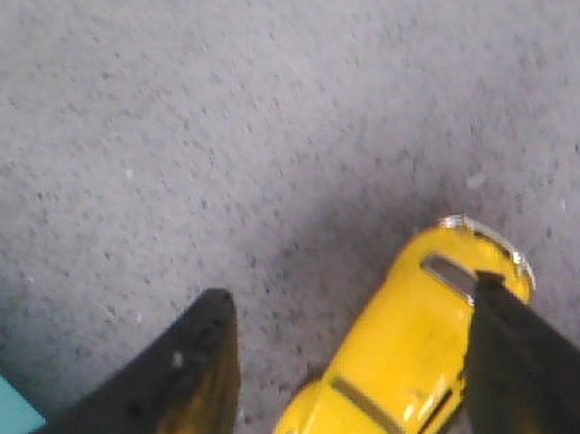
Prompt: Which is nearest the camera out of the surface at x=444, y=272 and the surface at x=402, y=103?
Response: The surface at x=444, y=272.

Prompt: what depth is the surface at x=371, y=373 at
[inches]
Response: About 8.7 inches.

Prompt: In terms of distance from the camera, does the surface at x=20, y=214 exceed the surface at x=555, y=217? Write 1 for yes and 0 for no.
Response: 1

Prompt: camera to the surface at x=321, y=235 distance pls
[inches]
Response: About 10.5 inches.

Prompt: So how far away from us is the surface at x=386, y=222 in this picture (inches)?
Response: About 10.3 inches.

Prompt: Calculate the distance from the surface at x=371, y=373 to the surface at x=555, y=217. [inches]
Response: About 3.5 inches.

